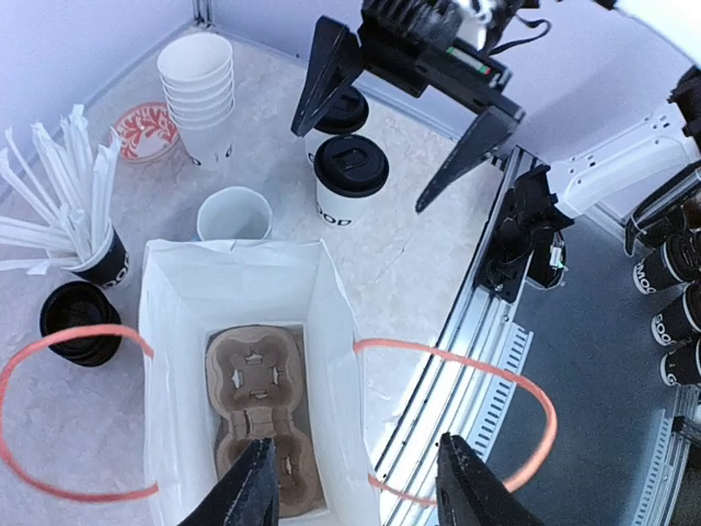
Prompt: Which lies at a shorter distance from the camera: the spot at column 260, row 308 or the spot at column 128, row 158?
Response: the spot at column 260, row 308

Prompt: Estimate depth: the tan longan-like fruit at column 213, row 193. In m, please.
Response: I don't see any tan longan-like fruit in this image.

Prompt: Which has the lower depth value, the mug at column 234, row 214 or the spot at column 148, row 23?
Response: the mug at column 234, row 214

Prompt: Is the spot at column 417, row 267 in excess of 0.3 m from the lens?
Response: yes

